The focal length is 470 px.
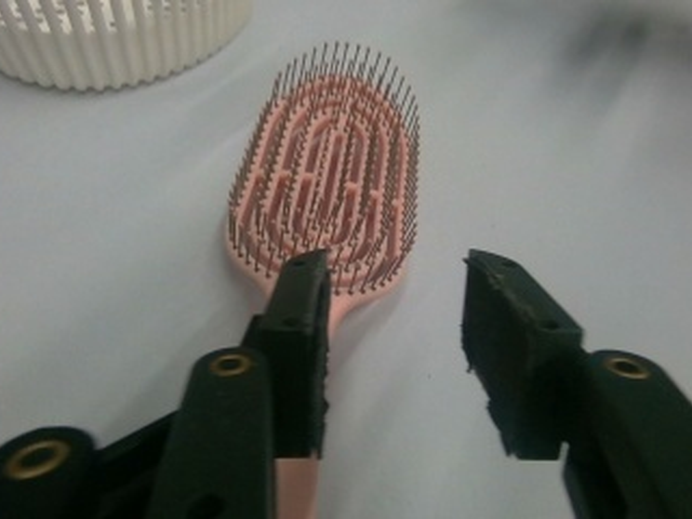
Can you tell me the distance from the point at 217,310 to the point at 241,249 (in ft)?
0.08

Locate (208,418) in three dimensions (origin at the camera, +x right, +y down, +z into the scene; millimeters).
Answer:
(-17, 20, 59)

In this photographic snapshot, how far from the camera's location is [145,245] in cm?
18.0

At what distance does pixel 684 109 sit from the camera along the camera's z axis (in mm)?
297

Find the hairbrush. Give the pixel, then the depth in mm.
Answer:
[325,206], 189 mm

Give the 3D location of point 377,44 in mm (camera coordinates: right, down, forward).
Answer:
(19, -130, 281)

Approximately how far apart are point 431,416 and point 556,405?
93 millimetres

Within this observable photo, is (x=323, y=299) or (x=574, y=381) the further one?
(x=323, y=299)

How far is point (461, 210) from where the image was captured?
0.22 meters

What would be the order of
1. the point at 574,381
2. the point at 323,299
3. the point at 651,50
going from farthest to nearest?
the point at 651,50 > the point at 323,299 > the point at 574,381

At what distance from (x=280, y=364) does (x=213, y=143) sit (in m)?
0.16

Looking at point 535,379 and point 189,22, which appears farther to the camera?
point 189,22

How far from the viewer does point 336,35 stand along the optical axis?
0.28 meters

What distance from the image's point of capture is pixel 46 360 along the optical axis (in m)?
0.15

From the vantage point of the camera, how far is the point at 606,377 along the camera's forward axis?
0.07 metres

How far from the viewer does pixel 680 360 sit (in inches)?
7.54

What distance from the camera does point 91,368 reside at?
152 millimetres

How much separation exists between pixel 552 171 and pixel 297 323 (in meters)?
0.21
